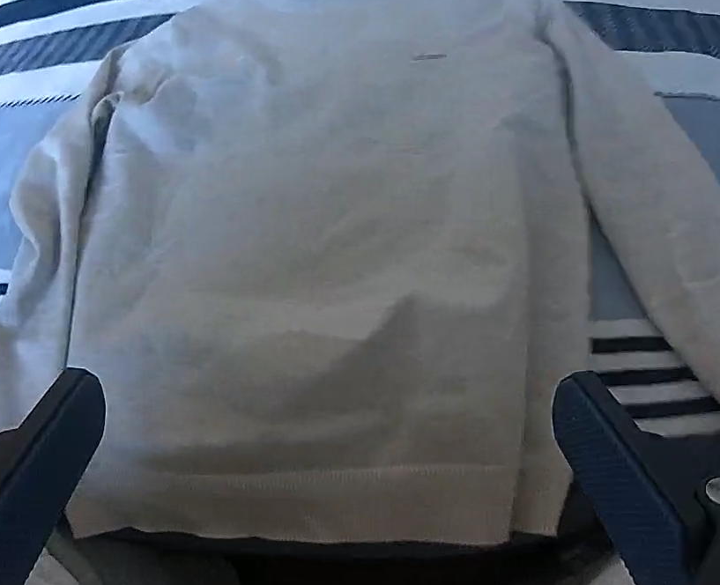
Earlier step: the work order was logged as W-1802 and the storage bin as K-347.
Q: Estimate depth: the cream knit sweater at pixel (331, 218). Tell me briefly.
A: It's roughly 397mm from the lens.
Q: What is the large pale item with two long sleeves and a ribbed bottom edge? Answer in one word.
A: Sweater
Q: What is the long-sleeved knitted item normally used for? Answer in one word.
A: Wearing
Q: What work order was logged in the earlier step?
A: W-1802
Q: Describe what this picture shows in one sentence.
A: A cream long-sleeved sweater lies spread out on a striped blue, white and black fabric, with two dark gripper fingers at the lower edges of the view.
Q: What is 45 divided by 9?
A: It is 5
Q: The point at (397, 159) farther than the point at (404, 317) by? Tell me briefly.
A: Approximately 86mm.
